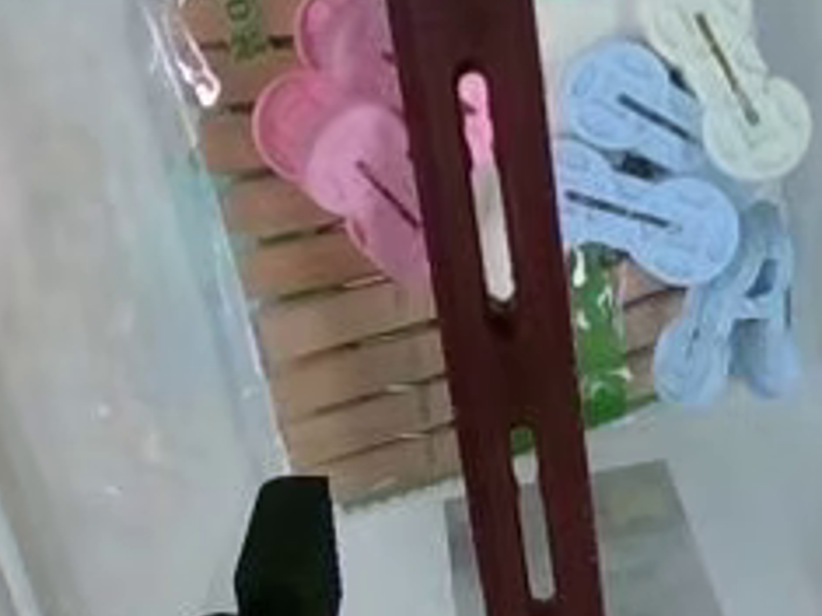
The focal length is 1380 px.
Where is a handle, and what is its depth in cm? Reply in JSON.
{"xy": [463, 61], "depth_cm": 17.4}
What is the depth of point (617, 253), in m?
0.336
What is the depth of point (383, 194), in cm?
30.0
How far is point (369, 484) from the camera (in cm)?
34.3
